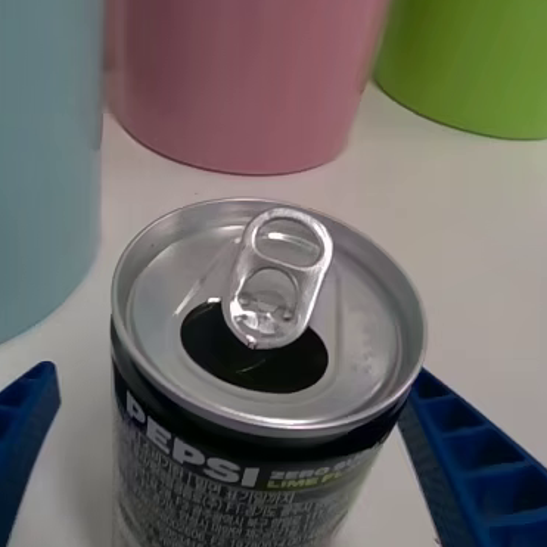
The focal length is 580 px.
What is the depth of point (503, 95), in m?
0.38
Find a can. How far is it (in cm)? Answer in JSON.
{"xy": [251, 382], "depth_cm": 8.8}
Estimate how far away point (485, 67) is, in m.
0.37
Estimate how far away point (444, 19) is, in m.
0.37
